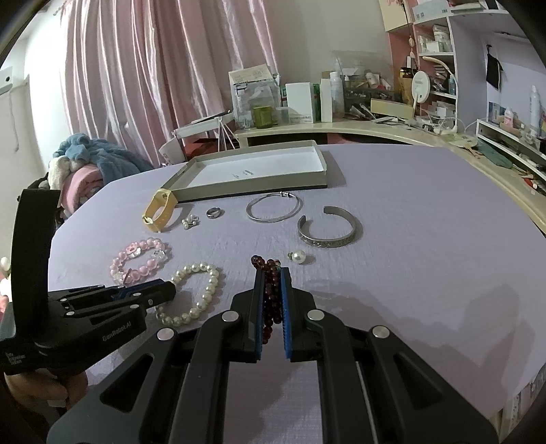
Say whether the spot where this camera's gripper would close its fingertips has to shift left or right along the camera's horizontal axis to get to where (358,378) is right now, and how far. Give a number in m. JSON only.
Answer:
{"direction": "right", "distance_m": 0.023}

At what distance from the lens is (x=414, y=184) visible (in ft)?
0.962

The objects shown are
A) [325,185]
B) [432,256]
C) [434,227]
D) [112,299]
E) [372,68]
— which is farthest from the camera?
[372,68]

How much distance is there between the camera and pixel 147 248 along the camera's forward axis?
256 mm

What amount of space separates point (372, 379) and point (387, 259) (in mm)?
160

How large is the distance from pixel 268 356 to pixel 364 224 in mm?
180

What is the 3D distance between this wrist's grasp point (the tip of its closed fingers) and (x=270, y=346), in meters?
0.057

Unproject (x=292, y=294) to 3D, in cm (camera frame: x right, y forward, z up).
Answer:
(0.9, 9.1, -3.3)

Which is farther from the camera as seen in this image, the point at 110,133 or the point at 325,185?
the point at 110,133

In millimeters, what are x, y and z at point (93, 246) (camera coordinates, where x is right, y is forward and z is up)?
(-330, 282, -46)

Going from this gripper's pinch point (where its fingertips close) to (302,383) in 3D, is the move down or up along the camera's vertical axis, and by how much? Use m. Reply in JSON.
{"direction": "down", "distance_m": 0.072}

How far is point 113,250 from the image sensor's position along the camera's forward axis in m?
0.264

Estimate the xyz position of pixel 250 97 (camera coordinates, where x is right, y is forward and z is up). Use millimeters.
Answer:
(-95, 789, 533)

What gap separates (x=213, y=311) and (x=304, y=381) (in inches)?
3.84

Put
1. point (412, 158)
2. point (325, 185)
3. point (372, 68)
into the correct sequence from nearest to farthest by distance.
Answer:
point (325, 185)
point (412, 158)
point (372, 68)

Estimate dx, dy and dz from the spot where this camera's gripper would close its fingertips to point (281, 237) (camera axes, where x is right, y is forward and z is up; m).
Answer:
(0.009, 0.109, 0.019)

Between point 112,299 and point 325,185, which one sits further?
point 325,185

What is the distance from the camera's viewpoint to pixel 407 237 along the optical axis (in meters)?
0.203

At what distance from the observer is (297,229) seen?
0.810ft

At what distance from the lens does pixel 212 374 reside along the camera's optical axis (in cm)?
4.7

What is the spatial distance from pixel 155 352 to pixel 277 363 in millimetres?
102

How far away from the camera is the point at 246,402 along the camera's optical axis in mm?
102

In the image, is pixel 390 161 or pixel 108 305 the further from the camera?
pixel 390 161

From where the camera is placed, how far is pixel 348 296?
162 mm

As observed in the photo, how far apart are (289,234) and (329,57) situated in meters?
1.187

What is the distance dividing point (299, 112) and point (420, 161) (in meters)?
0.600

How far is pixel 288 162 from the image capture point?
0.426 meters
